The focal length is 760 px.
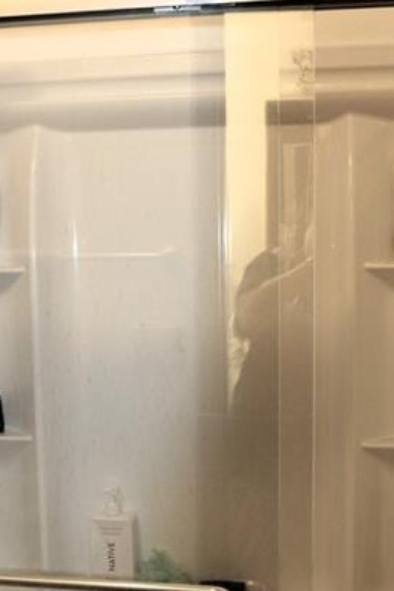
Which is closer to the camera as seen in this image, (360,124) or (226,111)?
(226,111)

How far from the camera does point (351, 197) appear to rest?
1.76m

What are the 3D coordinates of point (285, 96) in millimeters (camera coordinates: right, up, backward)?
(149, 331, -1305)

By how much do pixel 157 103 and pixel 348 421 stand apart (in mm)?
826

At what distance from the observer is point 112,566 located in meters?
1.48

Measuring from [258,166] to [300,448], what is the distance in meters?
0.51

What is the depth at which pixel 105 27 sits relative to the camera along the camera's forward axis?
4.24ft

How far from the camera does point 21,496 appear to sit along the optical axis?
5.27 ft

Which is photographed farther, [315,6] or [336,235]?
[336,235]

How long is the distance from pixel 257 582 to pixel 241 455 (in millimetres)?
232

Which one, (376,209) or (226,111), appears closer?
(226,111)

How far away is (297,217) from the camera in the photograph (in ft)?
4.36

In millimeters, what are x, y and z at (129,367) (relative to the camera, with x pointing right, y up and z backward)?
(-141, -152, -1577)

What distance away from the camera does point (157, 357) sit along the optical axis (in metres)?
1.55

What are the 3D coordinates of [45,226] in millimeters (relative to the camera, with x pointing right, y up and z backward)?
(-317, 143, -1615)

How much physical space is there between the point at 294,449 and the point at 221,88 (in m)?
0.67

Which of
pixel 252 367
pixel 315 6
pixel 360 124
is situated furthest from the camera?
pixel 360 124

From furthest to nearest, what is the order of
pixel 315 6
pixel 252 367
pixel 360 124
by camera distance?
pixel 360 124 > pixel 252 367 > pixel 315 6

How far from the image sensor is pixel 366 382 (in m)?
1.76

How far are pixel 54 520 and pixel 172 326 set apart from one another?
487 mm

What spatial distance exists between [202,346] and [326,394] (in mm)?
427

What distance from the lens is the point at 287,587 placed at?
1.39 metres

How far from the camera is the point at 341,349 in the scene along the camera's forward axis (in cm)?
176
